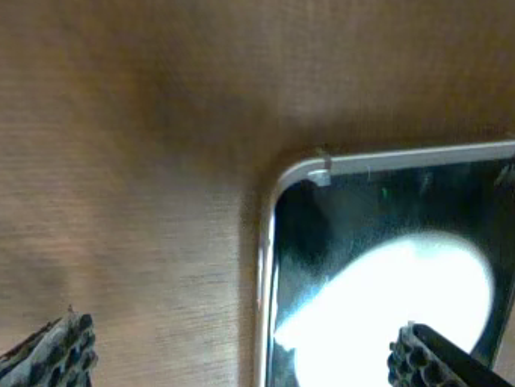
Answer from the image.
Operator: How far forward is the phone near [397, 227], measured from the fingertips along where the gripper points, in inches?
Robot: 0.9
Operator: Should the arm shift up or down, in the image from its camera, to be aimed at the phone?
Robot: up
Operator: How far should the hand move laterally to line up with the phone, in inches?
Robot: right by 1.3
